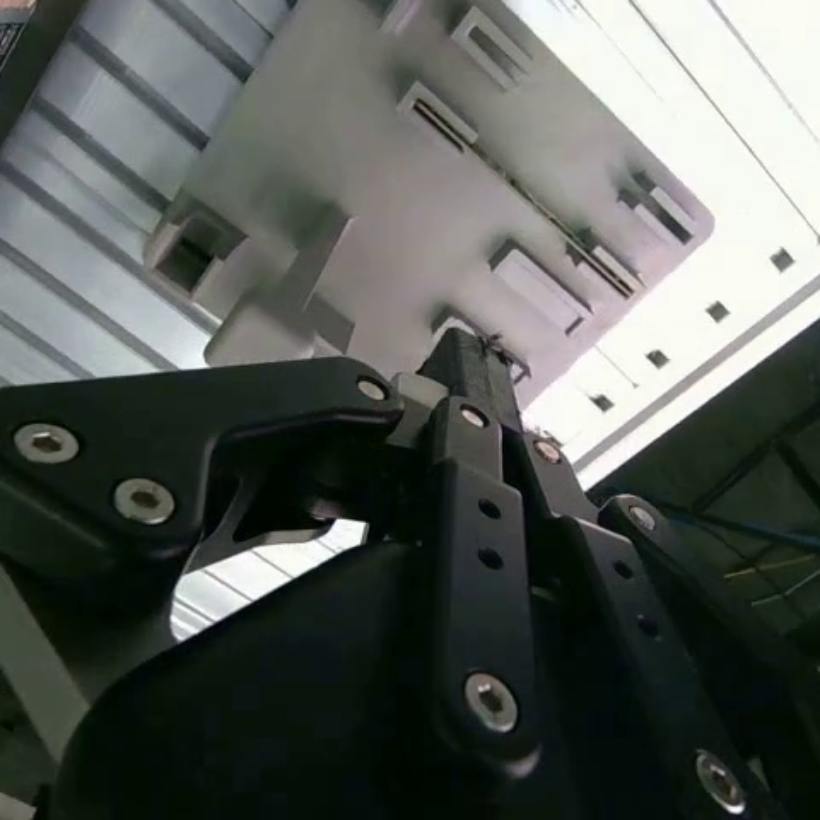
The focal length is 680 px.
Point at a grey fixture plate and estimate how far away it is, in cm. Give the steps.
Pixel: (315, 135)
Endpoints: (280, 33), (590, 343)
Size in the image = √((590 - 280)² + (343 - 33)²) = 438 px
True size ≈ 21.3 cm
Distance = focal length · true size / size in the image = 680 · 21.3 / 438 = 33.1 cm
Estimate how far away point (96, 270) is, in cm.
36.3
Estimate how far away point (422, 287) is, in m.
0.353
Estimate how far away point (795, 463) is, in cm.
130.1
